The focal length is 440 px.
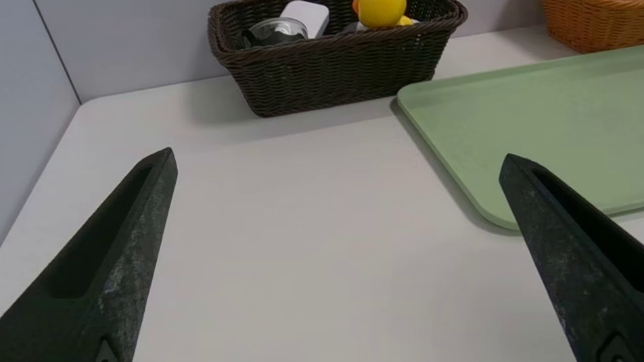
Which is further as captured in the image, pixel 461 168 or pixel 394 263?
pixel 461 168

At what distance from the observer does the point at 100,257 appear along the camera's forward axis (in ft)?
0.27

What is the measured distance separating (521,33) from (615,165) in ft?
1.16

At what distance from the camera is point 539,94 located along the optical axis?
0.51 metres

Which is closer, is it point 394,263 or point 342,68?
point 394,263

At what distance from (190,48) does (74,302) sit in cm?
62.2

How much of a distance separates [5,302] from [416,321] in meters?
0.32

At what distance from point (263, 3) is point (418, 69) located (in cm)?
23.8

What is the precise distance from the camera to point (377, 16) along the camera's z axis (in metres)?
0.48

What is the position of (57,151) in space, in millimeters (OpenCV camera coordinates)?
(-324, -36, 517)

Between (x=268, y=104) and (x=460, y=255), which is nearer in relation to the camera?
(x=460, y=255)

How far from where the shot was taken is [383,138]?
1.564 feet

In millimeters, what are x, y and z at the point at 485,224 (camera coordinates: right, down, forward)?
(134, 36, 365)

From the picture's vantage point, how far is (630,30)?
551 millimetres

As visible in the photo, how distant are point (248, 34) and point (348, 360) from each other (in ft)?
1.39

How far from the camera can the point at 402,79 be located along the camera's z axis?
537 millimetres

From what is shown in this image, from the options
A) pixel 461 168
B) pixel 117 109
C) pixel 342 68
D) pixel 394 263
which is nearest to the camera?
pixel 394 263

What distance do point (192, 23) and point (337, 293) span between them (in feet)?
1.53

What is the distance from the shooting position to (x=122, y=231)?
86 millimetres

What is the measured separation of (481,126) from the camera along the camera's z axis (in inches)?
18.51

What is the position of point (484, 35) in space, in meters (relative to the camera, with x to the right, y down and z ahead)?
(0.250, -0.225, 0.679)

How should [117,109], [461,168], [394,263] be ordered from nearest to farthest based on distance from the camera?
[394,263] < [461,168] < [117,109]

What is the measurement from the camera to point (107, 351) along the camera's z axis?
7.3 cm
